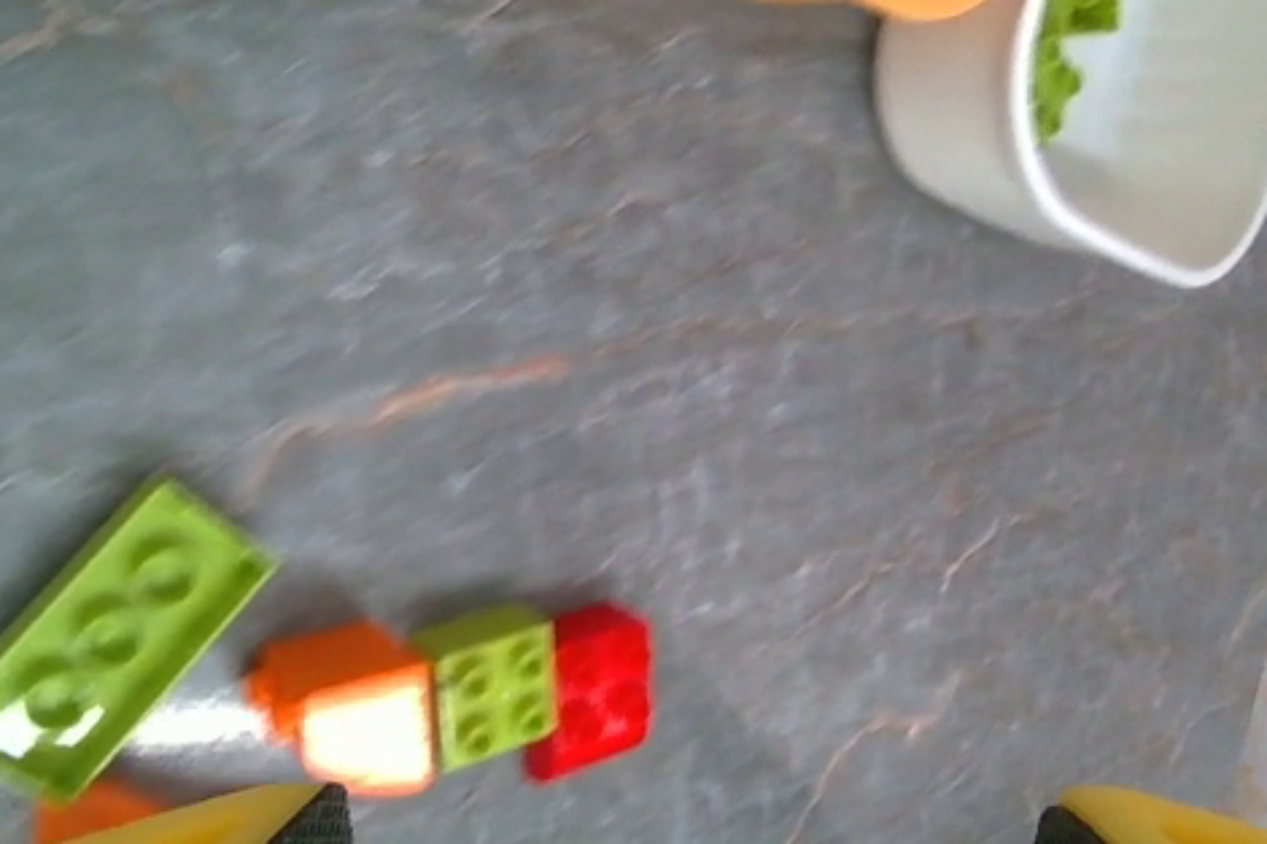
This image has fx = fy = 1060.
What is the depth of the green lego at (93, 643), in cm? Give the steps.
True span: about 3.3 cm
Endpoints: (41, 596), (154, 700)
Apparent span = sqrt((154 - 41)^2 + (700 - 596)^2) = 154 px
Distance = focal length * true span / apparent span = 1060 * 3.3 / 154 = 22.7 cm
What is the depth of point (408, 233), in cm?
25.0
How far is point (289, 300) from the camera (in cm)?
23.7
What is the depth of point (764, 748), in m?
0.366
